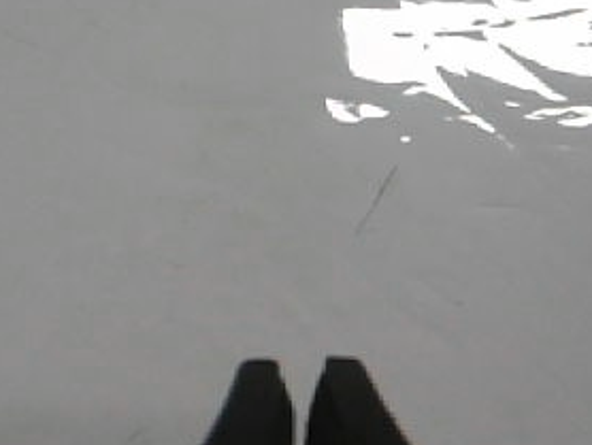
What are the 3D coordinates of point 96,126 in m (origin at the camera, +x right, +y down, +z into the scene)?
(-0.043, -0.021, 0.226)

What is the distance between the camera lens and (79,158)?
224 millimetres

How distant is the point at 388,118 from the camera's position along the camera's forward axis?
0.740ft

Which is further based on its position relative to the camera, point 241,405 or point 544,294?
point 544,294

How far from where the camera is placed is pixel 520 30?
232 millimetres

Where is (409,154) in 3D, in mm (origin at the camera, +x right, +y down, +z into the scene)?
(24, -15, 223)

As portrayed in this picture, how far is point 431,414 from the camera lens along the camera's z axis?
8.06 inches

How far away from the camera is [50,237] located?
8.59 inches

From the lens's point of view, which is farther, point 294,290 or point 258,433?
point 294,290

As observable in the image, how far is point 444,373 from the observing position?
0.679 ft

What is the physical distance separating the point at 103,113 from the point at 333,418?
0.142 metres

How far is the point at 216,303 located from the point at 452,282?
48 millimetres

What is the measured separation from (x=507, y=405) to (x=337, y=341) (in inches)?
1.36

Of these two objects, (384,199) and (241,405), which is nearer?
(241,405)

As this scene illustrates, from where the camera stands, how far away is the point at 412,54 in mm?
231

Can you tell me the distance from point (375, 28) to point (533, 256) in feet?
0.202

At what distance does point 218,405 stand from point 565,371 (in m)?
0.067

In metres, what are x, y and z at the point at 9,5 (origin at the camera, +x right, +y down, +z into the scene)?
(-0.065, -0.049, 0.237)

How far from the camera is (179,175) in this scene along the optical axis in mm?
222

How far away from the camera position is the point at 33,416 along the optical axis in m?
0.206

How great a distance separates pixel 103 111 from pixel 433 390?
0.091 metres
